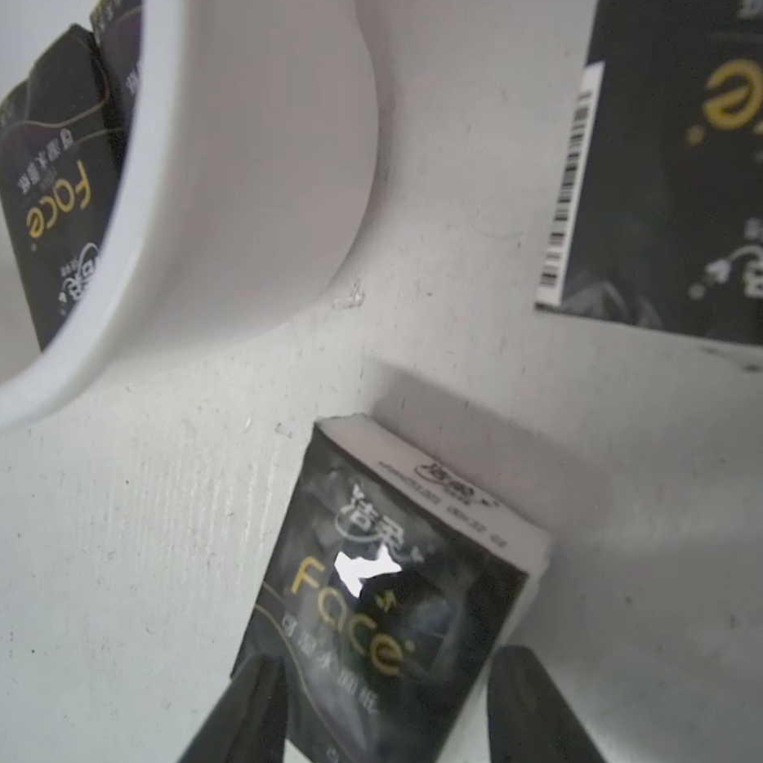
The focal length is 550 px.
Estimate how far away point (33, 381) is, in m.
0.071
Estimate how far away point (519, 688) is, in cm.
7.6
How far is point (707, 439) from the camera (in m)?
0.090
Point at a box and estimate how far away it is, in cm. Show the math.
Location: (407, 568)
Edges: (269, 563), (477, 679)
Size in the image = sqrt((477 - 269)**2 + (679 - 563)**2) = 238 px
Real size ~ 4.1 cm
Depth = focal length * real size / size in the image = 550 * 4.1 / 238 = 9.5 cm
